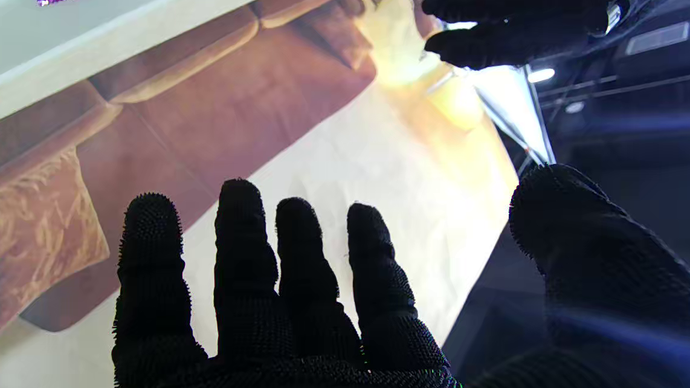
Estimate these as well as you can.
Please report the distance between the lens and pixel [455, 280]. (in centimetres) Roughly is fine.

Pixel [455, 280] sits about 116 cm away.

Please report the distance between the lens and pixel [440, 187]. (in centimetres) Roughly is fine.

Pixel [440, 187] sits about 114 cm away.

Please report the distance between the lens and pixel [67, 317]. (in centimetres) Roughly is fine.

Pixel [67, 317] sits about 62 cm away.

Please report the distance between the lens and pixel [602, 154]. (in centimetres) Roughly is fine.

Pixel [602, 154] sits about 279 cm away.

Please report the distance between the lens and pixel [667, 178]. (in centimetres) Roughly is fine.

Pixel [667, 178] sits about 248 cm away.

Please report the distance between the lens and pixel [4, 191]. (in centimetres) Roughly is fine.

Pixel [4, 191] sits about 57 cm away.

